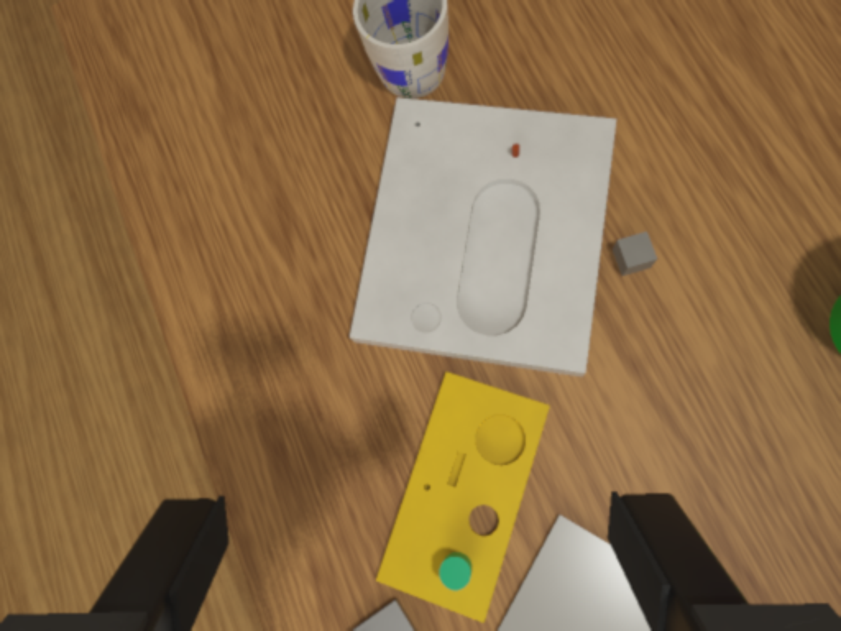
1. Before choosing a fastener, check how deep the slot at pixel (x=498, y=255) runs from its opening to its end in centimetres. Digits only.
1.0
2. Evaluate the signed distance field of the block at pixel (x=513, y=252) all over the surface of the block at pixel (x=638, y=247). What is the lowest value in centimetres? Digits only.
1.1
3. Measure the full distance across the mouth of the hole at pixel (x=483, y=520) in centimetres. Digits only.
2.2
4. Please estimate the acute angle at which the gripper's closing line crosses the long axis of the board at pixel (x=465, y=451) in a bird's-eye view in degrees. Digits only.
70
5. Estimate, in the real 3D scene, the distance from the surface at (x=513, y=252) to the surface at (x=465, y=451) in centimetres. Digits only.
16.0
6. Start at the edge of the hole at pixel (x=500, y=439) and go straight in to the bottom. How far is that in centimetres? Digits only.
0.8
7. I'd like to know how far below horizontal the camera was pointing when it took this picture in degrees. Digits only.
75
